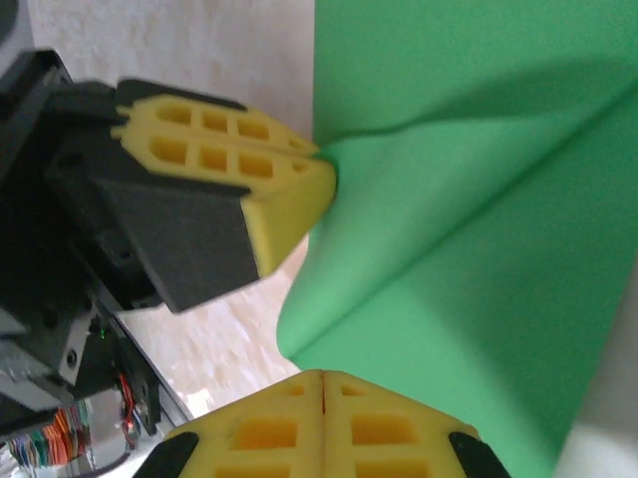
From the viewpoint of this photo, the sheet at 478,250 is 10.1 cm away.
Seen from the camera, of the spot at pixel 256,154 and the spot at pixel 596,184 the further one is the spot at pixel 256,154.
The spot at pixel 310,40 sits deeper in the scene than the spot at pixel 185,428, by 6.7 cm.
Measured from the camera, the spot at pixel 414,41 is 10.4 cm away.
In camera coordinates, the spot at pixel 443,89 has a depth of 10.0 cm.
The real-world distance between the sheet at 478,250 and the spot at pixel 428,271 is approximately 1.7 cm.
The distance of the spot at pixel 414,41 from the spot at pixel 185,428 is about 10.5 cm.
Along the camera's viewing axis, the spot at pixel 428,271 is 11.4 cm out.
